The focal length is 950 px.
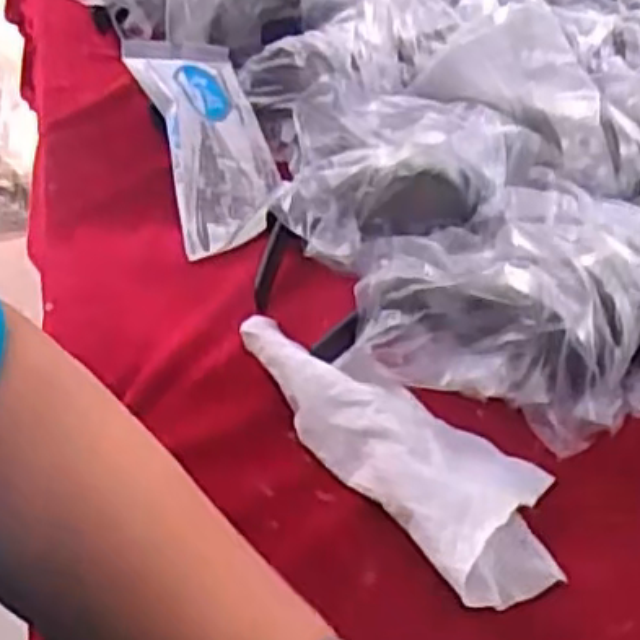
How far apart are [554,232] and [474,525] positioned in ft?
0.553

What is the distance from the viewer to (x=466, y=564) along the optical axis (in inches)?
14.95

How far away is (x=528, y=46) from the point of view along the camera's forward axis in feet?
1.984

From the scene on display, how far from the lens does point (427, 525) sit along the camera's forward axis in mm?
392

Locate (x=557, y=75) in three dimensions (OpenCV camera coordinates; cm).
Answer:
(14.8, -15.2, 60.1)

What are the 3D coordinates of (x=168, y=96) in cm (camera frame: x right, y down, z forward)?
(-9.7, -14.3, 60.6)

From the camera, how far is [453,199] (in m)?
0.540

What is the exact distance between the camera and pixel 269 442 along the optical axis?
44.9 cm

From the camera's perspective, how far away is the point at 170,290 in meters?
0.529

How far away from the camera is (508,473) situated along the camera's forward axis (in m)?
0.429

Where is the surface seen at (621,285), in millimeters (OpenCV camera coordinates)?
(141, -16, 454)

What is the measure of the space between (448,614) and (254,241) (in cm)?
25.5

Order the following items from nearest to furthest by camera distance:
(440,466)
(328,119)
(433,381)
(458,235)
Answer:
(440,466) < (433,381) < (458,235) < (328,119)

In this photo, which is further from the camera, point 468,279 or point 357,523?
point 468,279

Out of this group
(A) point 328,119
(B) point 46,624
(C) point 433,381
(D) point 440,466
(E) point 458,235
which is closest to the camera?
(B) point 46,624

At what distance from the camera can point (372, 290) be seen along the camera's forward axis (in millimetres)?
474

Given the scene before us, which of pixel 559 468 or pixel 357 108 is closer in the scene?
pixel 559 468

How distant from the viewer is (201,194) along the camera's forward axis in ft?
1.881

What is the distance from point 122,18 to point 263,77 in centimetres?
17.2

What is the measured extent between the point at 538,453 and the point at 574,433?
2.4cm

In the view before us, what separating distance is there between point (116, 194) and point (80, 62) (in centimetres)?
19.4

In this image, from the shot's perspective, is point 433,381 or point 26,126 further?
point 26,126

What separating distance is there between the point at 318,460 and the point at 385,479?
0.042 metres
